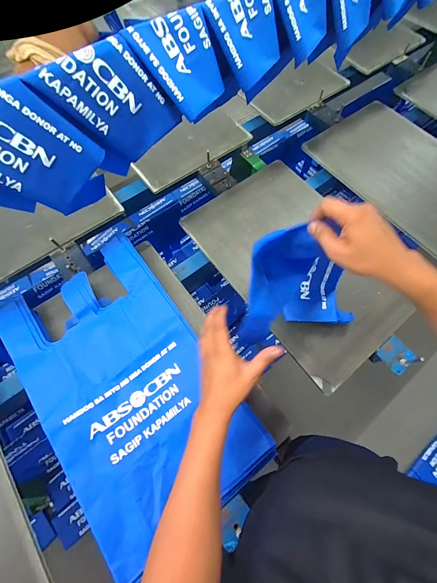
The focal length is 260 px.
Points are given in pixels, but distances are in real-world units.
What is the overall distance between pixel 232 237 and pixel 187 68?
0.390 m

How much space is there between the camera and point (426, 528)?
21.3cm

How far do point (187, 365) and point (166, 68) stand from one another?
1.802ft

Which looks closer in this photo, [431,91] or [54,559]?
[431,91]

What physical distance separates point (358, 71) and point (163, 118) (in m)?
1.009

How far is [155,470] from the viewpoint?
1.704 ft

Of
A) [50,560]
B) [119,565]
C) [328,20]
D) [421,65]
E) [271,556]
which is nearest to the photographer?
[271,556]

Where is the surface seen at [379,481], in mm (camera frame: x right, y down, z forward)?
(196, 230, 315)

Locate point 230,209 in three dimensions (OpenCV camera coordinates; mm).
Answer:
(38, -248, 782)

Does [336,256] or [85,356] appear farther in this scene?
[85,356]

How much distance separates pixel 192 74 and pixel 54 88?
8.93 inches

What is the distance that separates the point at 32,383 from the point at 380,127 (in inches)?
49.00

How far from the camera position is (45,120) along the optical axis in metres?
0.419

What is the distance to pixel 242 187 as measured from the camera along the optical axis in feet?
2.652

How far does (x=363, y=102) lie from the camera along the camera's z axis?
1.164m

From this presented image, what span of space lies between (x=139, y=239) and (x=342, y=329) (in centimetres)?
87.9

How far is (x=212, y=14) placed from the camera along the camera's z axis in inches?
17.49

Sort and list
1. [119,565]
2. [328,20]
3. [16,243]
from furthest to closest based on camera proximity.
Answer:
[16,243], [328,20], [119,565]

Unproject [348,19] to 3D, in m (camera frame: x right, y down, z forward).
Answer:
(0.299, -0.619, 0.564)

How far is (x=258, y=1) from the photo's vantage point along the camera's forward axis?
46.7cm

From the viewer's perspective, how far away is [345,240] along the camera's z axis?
12.53 inches

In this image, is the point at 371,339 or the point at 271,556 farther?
the point at 371,339

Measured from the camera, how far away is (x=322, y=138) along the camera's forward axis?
2.900 ft
